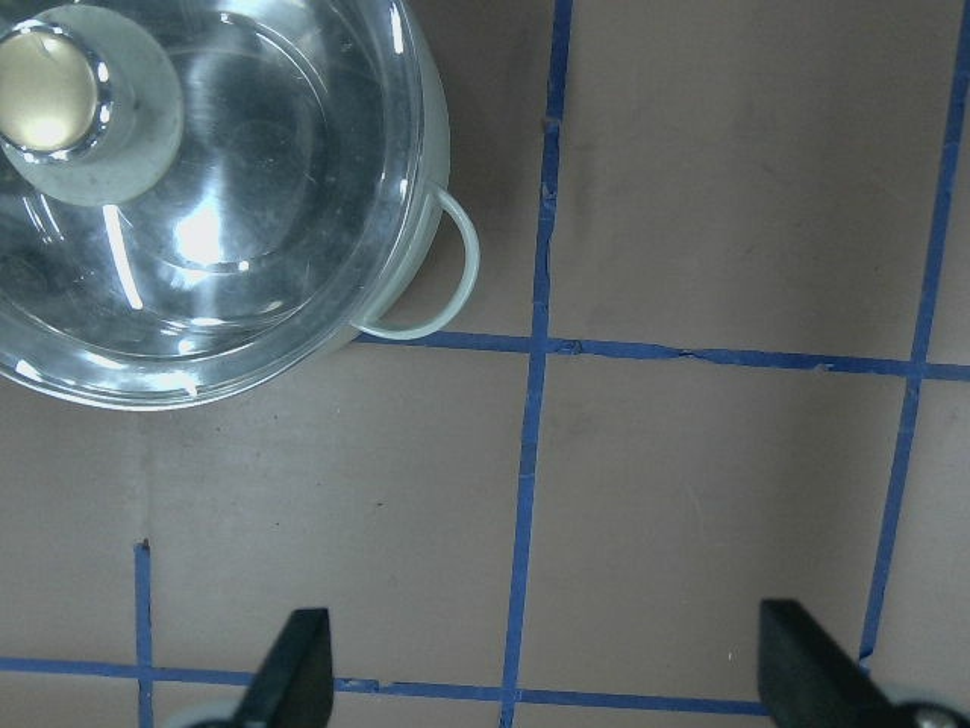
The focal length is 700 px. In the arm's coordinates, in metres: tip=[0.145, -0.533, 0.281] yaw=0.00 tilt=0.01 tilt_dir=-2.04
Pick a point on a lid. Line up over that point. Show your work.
Lid: pixel (132, 102)
Spot straight below the gripper: (511, 408)
Offset right in the picture ~ -0.134 m
Offset up in the picture ~ 0.143 m
Picture right, in the arm's axes = (cos(yaw), sin(yaw)) = (cos(0.00), sin(0.00)) = (1.000, 0.000)
Picture up, in the arm's axes = (-sin(yaw), cos(yaw)) = (0.000, 1.000)
Move = offset right * picture right + offset up * picture up = -0.134 * (1.000, 0.000) + 0.143 * (0.000, 1.000) = (-0.134, 0.143) m
Target = tip + move = (0.145, -0.533) + (-0.134, 0.143) = (0.011, -0.390) m
Length of the move = sqrt((-0.134)**2 + 0.143**2) = 0.196 m
Lined up before moving (within 0.02 m)? 0.196 >= 0.02, so no
